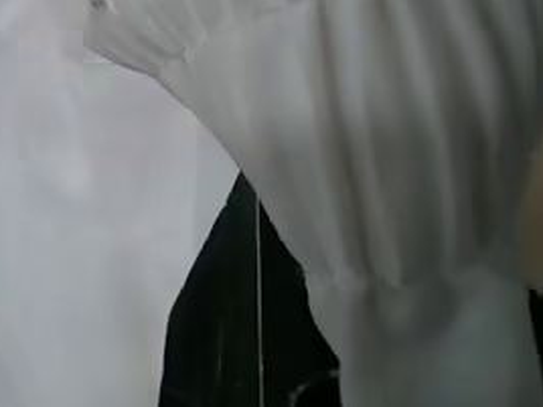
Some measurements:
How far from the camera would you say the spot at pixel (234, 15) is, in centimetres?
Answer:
6.0 centimetres.
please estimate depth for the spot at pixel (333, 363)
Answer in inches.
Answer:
2.5 inches.
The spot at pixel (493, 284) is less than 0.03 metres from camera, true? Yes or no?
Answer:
No.
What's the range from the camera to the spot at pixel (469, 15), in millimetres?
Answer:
58 millimetres.
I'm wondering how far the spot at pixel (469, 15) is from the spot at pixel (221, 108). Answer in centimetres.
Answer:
2.0 centimetres.
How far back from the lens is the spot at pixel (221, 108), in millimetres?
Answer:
63 millimetres.
